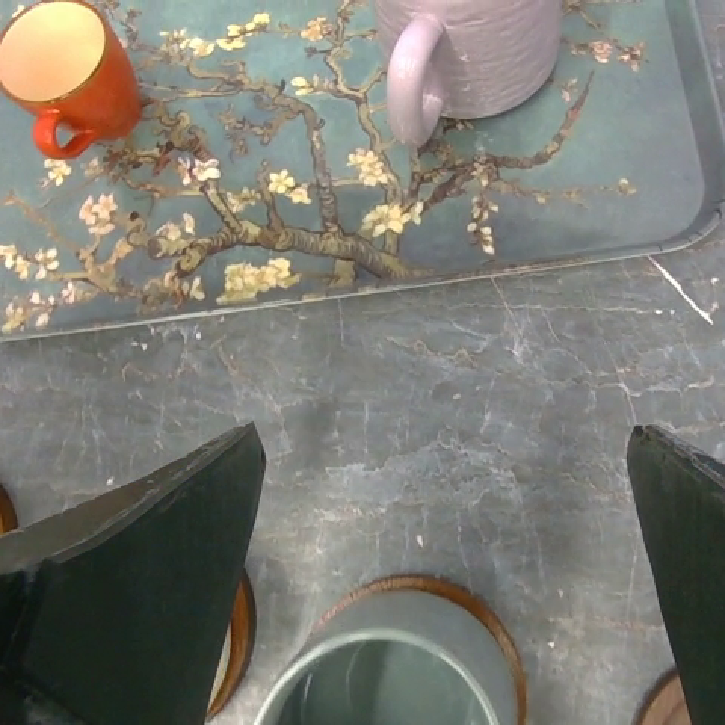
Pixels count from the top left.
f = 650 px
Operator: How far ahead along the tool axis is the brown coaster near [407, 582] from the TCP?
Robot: Roughly 0.037 m
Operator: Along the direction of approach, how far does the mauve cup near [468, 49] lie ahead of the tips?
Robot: Roughly 0.233 m
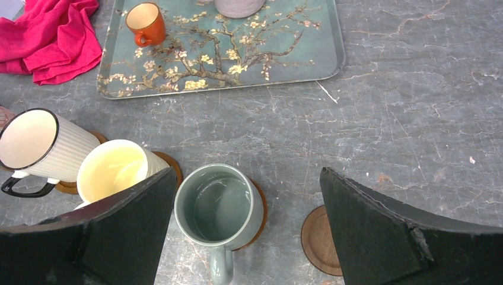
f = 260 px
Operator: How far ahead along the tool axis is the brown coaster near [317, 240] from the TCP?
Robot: Roughly 0.033 m
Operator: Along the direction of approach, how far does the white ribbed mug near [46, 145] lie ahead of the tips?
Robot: Roughly 0.144 m
